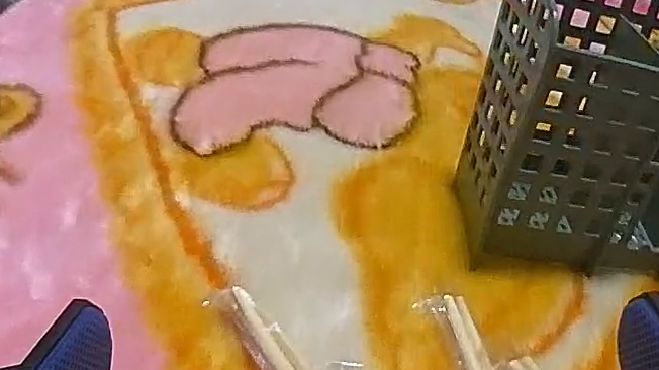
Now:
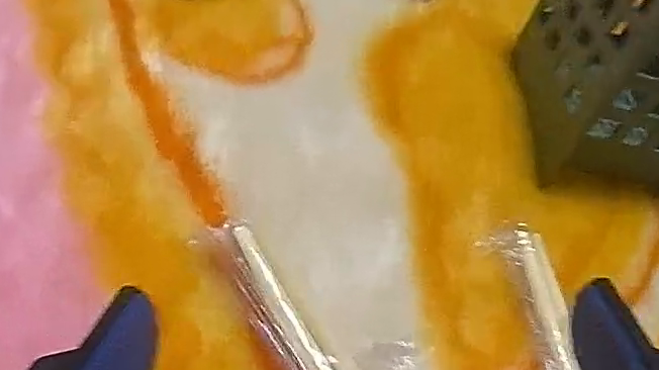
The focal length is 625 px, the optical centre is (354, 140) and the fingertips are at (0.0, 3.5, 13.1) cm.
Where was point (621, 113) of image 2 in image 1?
[517, 203]
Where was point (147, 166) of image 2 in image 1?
[179, 260]
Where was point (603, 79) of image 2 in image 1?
[498, 180]
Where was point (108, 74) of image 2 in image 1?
[151, 206]
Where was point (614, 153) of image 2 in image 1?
[522, 236]
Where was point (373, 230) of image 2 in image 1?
[336, 297]
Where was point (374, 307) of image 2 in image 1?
[334, 344]
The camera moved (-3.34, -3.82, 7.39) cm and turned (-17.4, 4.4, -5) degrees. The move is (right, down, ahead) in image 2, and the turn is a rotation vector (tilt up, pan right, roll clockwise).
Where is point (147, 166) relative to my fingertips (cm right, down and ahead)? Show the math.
In image 1: (179, 260)
Lens distortion: small
Without the rotation = (179, 260) rotated by (17.4, -4.4, 5) degrees = (126, 51)
Shift in y = 51 - 166 = -115 px
Pixels from centre = 51 - 140 = -89 px
Depth = (focal length · move down - pixels from centre · move ahead) / shift = (625 · (-3.82) - (-89) · 7.39) / (-115) = (-2387.5 - (-657.71)) / (-115) = -1729.79 / (-115) = 15.0 cm
Right of the camera ≈ -5.2 cm
Down from the camera ≈ 0.6 cm
Offset = (right, down, depth) - fingertips = (-5.2, 0.6, 15.0) - (0.0, 3.5, 13.1) = (-5.2, -2.9, 1.9) cm
Between the fingers? no
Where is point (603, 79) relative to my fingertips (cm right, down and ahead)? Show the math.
In image 1: (498, 180)
Lens distortion: too large to triangulate
Estimated depth ≈ 17.5 cm
Right of the camera ≈ 7.4 cm
Down from the camera ≈ -1.8 cm
Offset = (right, down, depth) - fingertips = (7.4, -1.8, 17.5) - (0.0, 3.5, 13.1) = (7.4, -5.3, 4.4) cm
Between the fingers? no
